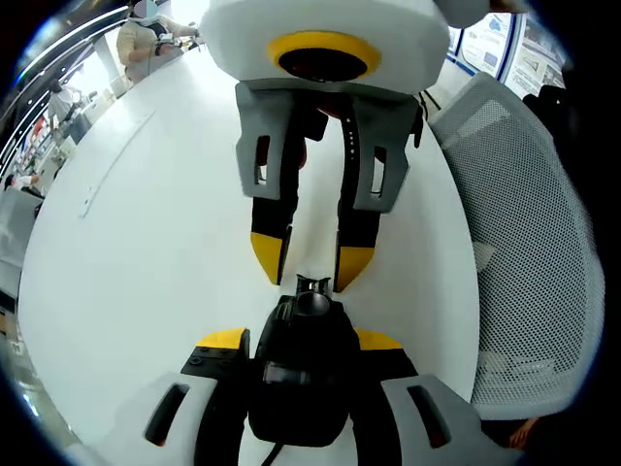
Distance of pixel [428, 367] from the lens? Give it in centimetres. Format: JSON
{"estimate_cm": 13.2}

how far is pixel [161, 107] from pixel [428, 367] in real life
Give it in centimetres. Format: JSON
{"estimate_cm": 67.7}

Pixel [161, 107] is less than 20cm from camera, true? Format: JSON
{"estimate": false}

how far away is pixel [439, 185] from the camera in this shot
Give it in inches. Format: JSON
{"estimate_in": 8.4}

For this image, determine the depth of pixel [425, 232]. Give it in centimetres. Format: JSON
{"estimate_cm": 18.7}

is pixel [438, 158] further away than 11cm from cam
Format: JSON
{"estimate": true}

